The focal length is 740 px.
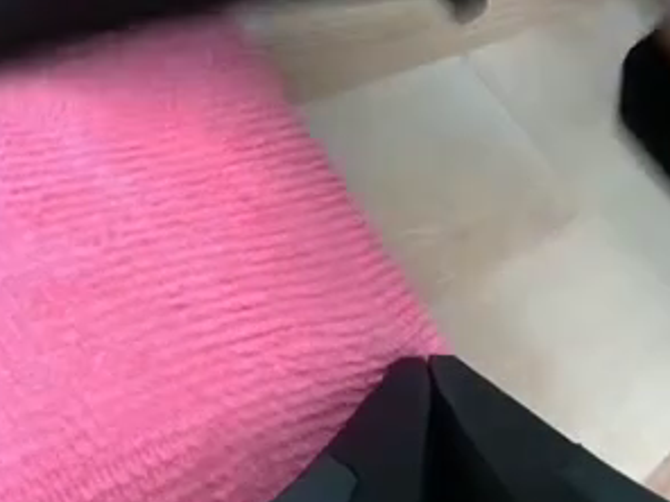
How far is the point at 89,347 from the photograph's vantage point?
0.090 metres

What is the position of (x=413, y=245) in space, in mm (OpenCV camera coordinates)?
(13, -1, 126)

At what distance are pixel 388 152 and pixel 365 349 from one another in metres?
0.046

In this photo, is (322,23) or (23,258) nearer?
(23,258)

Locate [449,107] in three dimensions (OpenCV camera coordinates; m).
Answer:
(0.023, -0.028, 0.146)

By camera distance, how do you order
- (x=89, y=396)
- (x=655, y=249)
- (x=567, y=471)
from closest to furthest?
(x=567, y=471) < (x=89, y=396) < (x=655, y=249)

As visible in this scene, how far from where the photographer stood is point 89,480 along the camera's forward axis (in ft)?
0.274

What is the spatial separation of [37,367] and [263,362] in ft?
0.090

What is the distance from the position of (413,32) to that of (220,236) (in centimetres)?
7.4

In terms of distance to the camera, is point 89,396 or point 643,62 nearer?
point 89,396

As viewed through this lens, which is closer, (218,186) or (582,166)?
(218,186)

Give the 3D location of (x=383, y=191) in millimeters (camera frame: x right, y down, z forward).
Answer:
(9, -11, 130)

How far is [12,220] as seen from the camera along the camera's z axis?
0.309 feet

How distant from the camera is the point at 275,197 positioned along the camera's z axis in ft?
0.353

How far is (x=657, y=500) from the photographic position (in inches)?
2.46

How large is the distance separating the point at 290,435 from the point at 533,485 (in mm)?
36

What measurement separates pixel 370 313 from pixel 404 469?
0.037m

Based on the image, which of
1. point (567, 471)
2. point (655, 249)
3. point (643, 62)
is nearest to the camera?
point (567, 471)

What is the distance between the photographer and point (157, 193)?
0.102 m

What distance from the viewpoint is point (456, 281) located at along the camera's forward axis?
4.94 inches

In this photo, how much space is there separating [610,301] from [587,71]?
0.197 feet

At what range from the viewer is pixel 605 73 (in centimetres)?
16.8

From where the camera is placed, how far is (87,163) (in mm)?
100
